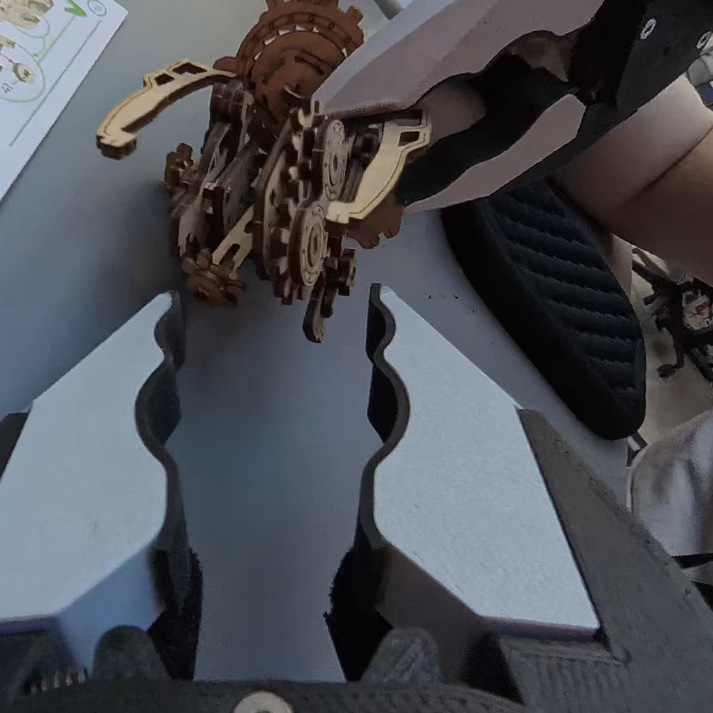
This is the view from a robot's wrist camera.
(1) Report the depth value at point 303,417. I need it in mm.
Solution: 183
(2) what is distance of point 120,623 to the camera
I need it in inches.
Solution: 2.6
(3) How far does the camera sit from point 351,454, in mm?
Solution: 193
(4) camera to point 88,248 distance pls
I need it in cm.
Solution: 14.4
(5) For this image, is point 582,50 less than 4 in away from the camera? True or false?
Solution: false
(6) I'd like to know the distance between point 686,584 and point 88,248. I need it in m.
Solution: 0.146
